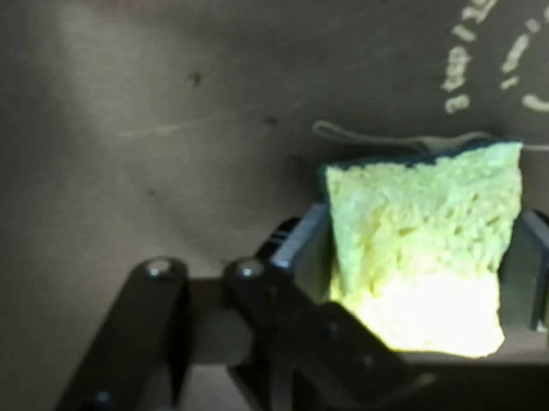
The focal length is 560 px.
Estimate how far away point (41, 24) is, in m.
0.124
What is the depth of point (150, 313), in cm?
10.3
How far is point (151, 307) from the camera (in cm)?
10.5
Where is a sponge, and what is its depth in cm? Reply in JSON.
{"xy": [423, 212], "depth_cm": 14.6}
